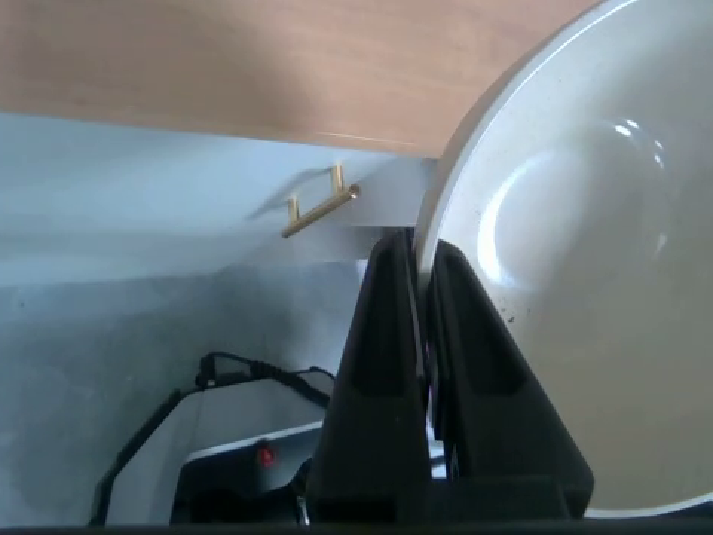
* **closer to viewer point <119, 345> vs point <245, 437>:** point <245, 437>
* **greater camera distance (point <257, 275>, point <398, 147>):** point <257, 275>
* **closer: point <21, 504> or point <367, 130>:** point <367, 130>
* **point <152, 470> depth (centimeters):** 69.7
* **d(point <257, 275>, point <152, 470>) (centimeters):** 43.3
